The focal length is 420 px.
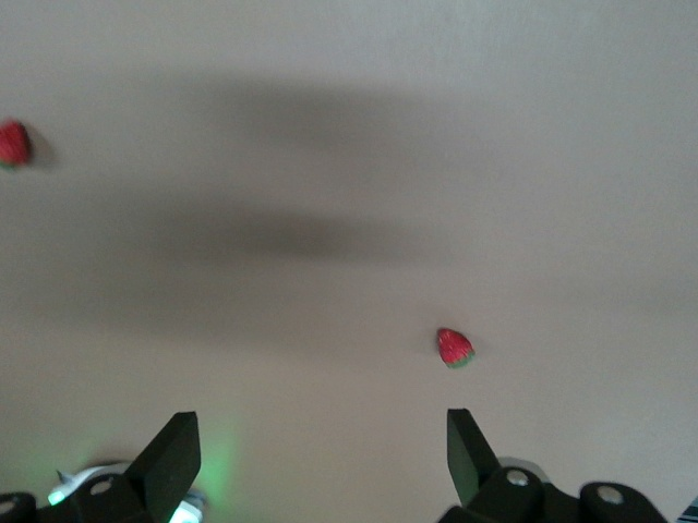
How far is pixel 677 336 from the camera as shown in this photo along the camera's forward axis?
39.3 cm

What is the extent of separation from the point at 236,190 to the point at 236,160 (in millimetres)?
25

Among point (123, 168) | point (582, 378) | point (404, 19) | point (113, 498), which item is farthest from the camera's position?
point (582, 378)

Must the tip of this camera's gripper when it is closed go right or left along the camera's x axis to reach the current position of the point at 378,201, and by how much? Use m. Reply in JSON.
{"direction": "right", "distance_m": 0.033}

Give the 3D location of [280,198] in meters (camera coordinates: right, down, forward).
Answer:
(-0.059, -0.053, 0.349)

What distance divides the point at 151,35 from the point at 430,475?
526 millimetres

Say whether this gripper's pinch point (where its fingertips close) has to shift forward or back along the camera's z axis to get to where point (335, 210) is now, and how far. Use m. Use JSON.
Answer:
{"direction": "forward", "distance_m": 0.188}

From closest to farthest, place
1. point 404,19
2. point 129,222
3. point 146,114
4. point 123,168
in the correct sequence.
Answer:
point 404,19
point 146,114
point 123,168
point 129,222

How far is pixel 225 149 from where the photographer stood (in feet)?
1.089

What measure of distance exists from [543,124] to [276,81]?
19.9 centimetres

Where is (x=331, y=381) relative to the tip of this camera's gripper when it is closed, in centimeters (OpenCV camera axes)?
(-1.1, 6.5, 28.0)

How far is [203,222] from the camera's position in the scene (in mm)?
363

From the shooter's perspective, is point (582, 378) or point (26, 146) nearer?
point (26, 146)

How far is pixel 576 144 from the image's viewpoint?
316 mm

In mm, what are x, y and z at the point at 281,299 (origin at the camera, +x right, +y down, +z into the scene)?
(-66, 34, 397)

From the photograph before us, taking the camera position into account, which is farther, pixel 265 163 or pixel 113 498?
pixel 265 163

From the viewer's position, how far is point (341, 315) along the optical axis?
403 millimetres

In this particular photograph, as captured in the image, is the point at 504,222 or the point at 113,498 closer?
the point at 113,498

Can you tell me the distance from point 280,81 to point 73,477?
545 mm

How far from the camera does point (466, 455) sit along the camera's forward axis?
0.122 m

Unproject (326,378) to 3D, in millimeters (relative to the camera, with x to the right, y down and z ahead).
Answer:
(-26, 121, 443)

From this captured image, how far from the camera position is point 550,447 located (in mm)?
475

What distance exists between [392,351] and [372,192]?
0.167 metres

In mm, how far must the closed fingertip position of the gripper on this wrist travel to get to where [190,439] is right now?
49

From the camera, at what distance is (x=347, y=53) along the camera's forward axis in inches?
11.59

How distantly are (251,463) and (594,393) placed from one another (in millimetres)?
400

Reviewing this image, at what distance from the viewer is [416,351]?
1.376 ft
